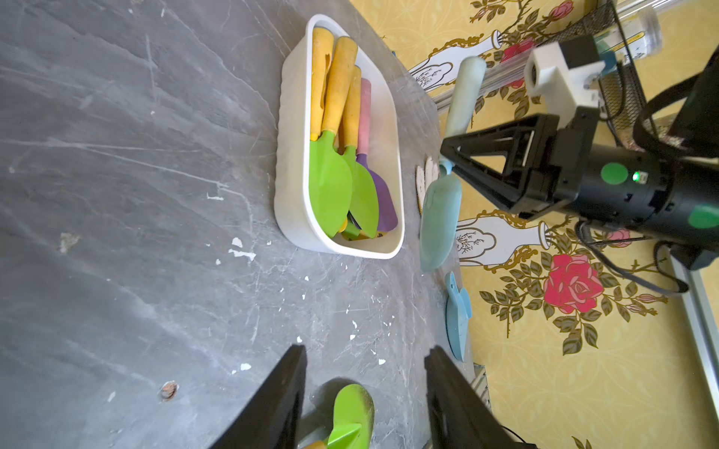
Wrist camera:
Measured along the approach axis, the fingertips are short of the purple shovel seen at (382, 202) by 232 mm.
